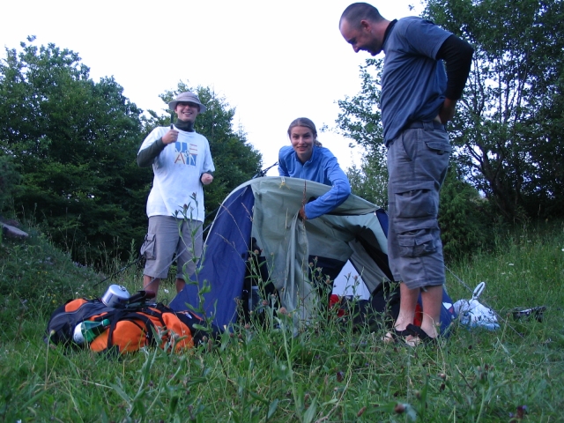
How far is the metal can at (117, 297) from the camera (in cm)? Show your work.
Edge pixels: (102, 296), (130, 296)
Actual size ≈ 16.2 cm
Apparent size = 130 - 102 = 28 px
Focal length ≈ 490 px
Depth = focal length * actual size / apparent size = 490 * 16.2 / 28 = 283.5 cm
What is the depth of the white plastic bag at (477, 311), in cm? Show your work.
Edge pixels: (480, 282), (496, 329)
Actual size ≈ 29.7 cm
Apparent size = sqrt((496 - 480)^2 + (329 - 282)^2) = 50 px
Depth = focal length * actual size / apparent size = 490 * 29.7 / 50 = 291.1 cm
